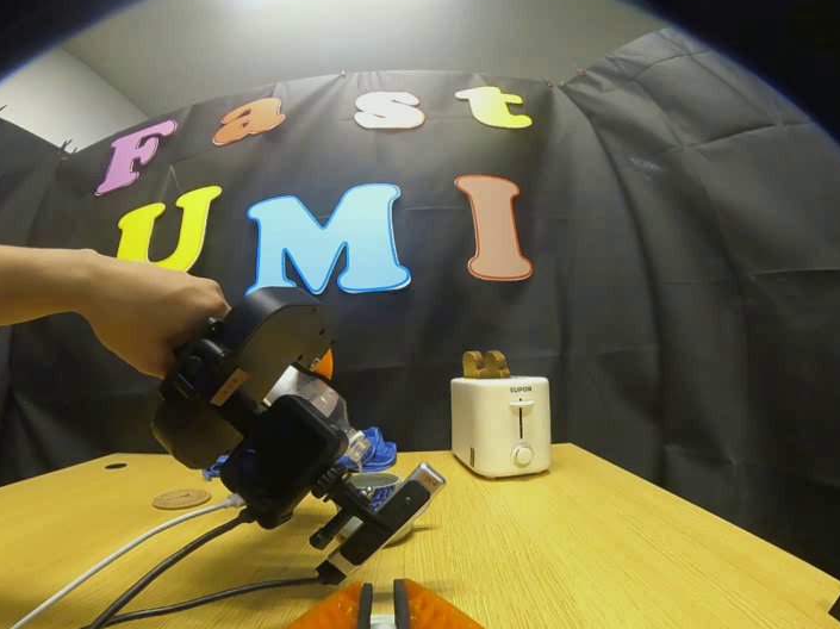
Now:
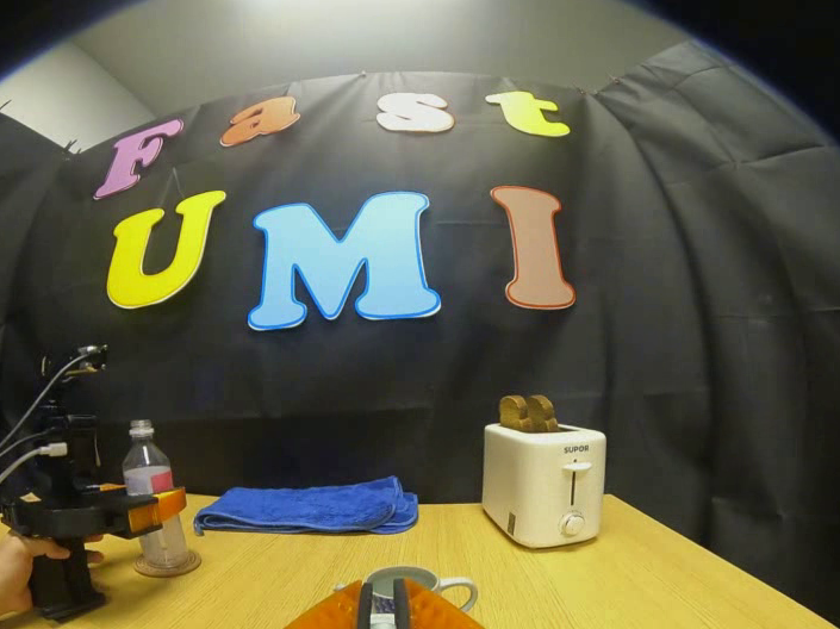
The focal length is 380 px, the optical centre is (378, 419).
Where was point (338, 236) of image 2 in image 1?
[322, 223]
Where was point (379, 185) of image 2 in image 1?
[357, 177]
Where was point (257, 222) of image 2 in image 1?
[251, 213]
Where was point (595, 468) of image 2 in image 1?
[539, 406]
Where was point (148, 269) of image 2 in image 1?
[153, 257]
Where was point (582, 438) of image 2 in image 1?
[526, 382]
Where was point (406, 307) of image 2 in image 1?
[381, 282]
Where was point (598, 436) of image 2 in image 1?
[542, 380]
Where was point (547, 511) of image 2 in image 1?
[500, 444]
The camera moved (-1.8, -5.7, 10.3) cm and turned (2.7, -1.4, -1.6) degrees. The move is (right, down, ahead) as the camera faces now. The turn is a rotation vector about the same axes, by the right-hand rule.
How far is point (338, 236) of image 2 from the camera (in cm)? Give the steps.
In image 1: (322, 223)
Lens distortion: too large to triangulate
Depth ~ 63.7 cm
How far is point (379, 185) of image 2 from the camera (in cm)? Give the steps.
In image 1: (357, 177)
Lens distortion: too large to triangulate
Depth ~ 63.4 cm
